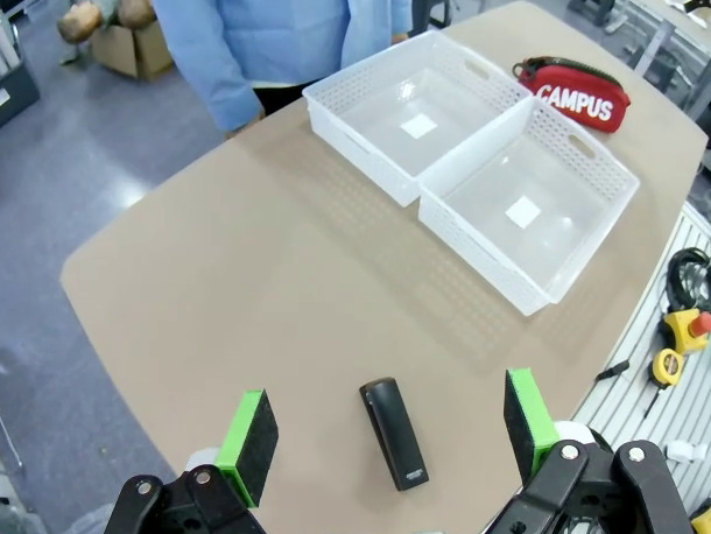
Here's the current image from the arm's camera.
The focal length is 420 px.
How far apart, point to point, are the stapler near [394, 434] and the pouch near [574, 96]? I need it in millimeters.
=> 634
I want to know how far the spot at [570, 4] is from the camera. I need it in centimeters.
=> 263.1
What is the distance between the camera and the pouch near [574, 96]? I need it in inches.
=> 25.2
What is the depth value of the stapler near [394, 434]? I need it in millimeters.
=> 391
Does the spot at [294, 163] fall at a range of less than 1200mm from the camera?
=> yes
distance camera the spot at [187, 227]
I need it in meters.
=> 0.526
